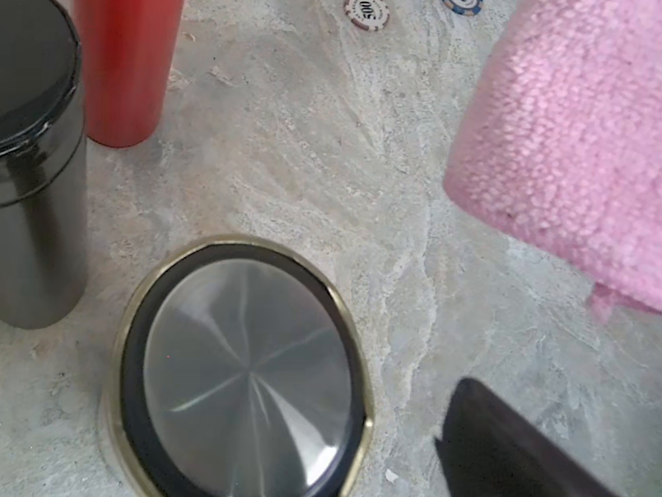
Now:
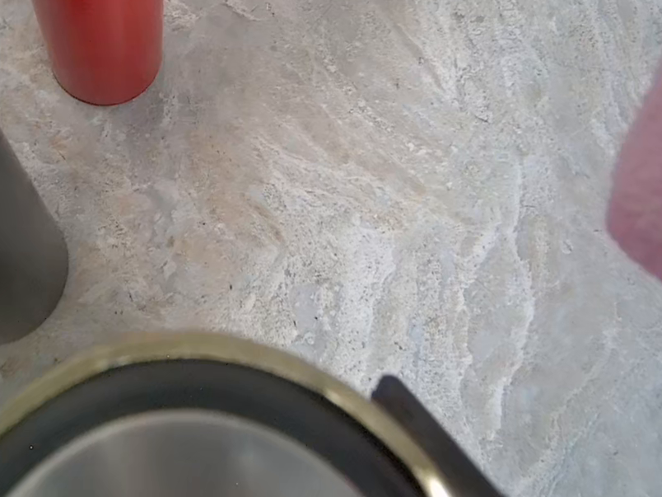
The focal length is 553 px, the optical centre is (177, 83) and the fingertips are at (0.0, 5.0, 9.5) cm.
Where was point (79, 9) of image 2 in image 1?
[111, 82]
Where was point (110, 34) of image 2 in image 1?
[129, 98]
